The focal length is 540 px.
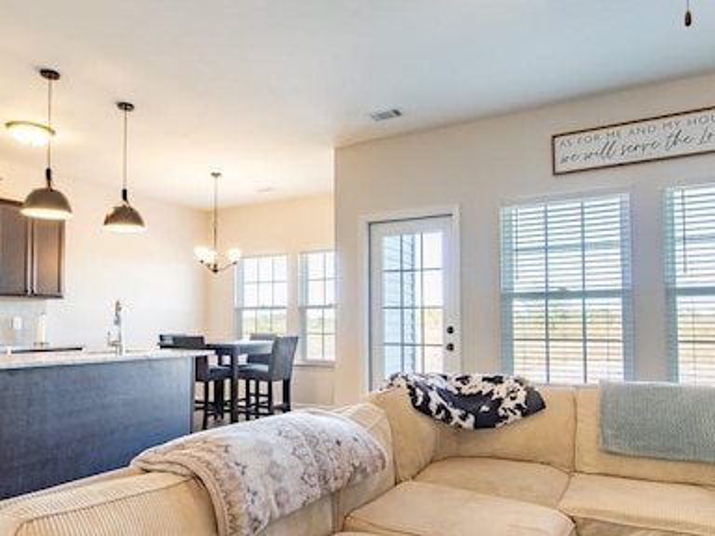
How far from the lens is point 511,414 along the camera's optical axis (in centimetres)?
282

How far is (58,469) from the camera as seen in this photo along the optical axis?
3.29 meters

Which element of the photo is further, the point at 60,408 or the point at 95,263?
the point at 95,263

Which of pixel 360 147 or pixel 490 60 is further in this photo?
pixel 360 147

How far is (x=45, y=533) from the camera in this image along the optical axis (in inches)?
39.7

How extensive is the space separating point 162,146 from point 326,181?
199 centimetres

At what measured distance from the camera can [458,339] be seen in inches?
175

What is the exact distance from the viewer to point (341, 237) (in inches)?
199

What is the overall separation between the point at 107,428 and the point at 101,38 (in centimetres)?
250

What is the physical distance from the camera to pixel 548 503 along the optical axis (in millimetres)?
2174

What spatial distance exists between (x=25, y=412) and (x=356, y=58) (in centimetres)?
295

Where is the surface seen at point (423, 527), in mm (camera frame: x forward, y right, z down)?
(1842, 225, 903)

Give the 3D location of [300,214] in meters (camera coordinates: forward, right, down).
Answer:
(7.12, -0.76, -0.67)

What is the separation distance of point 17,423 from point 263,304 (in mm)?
4361

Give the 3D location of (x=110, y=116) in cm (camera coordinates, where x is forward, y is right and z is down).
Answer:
(425, -194, -118)

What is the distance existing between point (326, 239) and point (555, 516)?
5.24 meters

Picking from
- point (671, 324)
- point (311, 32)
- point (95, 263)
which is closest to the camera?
point (311, 32)

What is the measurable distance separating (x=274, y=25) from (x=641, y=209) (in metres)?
2.73

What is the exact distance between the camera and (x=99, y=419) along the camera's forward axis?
3.59 m

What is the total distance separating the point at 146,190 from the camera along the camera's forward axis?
6624mm

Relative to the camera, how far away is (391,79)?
12.4ft

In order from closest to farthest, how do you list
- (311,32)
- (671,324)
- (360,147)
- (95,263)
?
1. (311,32)
2. (671,324)
3. (360,147)
4. (95,263)

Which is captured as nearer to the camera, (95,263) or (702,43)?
(702,43)
